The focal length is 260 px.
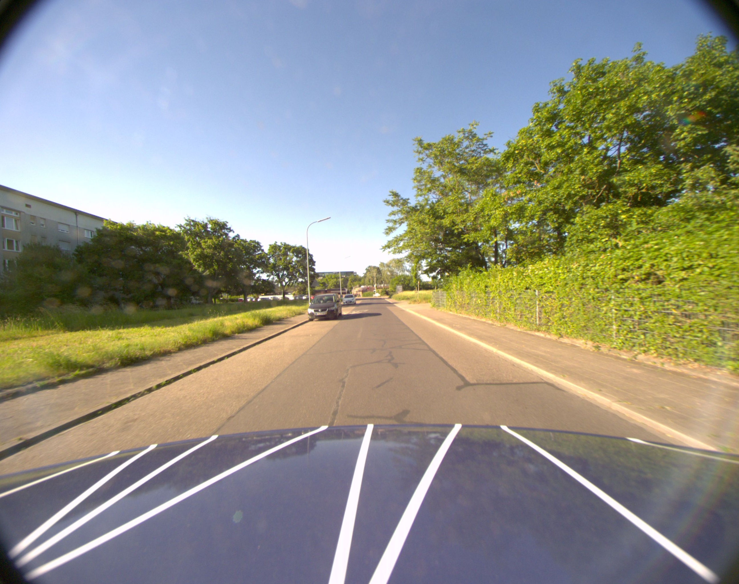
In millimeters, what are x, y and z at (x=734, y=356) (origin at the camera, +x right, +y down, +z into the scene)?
(5072, 858, 3626)

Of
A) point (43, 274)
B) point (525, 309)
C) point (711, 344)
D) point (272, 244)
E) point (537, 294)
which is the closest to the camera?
point (711, 344)

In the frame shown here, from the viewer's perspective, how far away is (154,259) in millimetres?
36782

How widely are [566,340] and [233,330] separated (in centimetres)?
1169

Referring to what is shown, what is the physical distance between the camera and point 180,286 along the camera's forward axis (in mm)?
38463

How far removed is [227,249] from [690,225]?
37384mm

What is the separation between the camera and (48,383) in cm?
504

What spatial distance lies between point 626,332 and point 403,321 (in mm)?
9867

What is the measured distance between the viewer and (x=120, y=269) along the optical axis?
3628 centimetres

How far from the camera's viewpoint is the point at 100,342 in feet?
29.4

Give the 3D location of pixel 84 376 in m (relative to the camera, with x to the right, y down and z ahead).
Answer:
(-6.05, 1.72, 5.48)

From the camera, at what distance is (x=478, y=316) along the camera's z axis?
493 inches

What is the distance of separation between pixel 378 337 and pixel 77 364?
7825 mm

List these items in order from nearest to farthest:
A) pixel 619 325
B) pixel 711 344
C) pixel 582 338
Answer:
pixel 711 344, pixel 619 325, pixel 582 338

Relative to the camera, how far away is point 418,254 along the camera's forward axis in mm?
25404

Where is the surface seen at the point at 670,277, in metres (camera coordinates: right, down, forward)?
(5.05, -0.30, 4.38)

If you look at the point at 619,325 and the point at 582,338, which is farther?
the point at 582,338

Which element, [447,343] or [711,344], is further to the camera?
[447,343]

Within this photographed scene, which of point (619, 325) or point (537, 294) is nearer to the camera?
point (619, 325)

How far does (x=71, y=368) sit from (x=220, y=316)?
13811mm

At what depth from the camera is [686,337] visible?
4.16 meters

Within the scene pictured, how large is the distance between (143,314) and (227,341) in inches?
411

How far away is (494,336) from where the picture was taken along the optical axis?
8794mm
